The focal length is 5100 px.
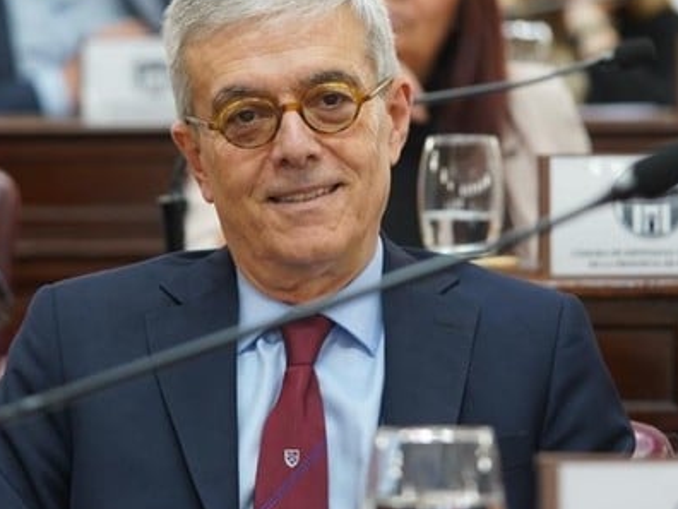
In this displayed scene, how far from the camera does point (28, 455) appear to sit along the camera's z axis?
497 centimetres

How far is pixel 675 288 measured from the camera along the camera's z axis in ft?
23.2

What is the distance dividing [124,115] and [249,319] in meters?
5.32

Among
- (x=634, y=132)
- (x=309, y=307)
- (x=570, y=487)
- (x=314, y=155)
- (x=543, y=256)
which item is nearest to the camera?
(x=570, y=487)

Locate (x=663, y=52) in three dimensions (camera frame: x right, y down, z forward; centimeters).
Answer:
(72, -45, 1138)

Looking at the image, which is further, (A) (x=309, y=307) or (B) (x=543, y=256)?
(B) (x=543, y=256)

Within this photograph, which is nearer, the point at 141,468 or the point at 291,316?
the point at 291,316

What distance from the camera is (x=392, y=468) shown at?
3605mm

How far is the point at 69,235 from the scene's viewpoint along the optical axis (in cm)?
1044

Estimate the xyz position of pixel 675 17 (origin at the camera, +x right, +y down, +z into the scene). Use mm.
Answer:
(763, -536, 11561)

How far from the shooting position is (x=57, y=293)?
521cm

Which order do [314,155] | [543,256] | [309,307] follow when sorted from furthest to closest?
[543,256], [314,155], [309,307]

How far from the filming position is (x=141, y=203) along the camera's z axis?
10354mm

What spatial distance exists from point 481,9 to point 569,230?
5.14 ft

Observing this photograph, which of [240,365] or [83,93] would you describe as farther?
[83,93]

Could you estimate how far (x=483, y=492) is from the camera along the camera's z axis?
3615mm

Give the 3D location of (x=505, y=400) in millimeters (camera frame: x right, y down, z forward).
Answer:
(164, 143, 5022)

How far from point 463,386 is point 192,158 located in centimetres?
43

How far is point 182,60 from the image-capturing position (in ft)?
16.8

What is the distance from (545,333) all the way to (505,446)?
0.58 ft

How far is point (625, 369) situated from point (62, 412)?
2.32 meters

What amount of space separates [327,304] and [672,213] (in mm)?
2957

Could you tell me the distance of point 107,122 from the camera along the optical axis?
10430 millimetres
